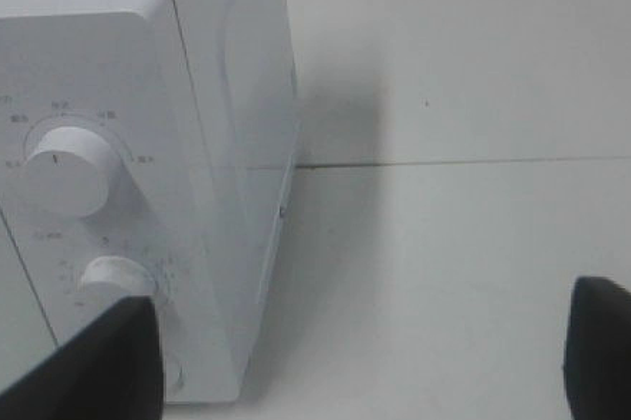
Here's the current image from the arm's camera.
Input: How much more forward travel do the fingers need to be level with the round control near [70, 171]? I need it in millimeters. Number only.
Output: 176
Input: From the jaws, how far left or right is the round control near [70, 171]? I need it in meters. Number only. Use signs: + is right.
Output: -0.112
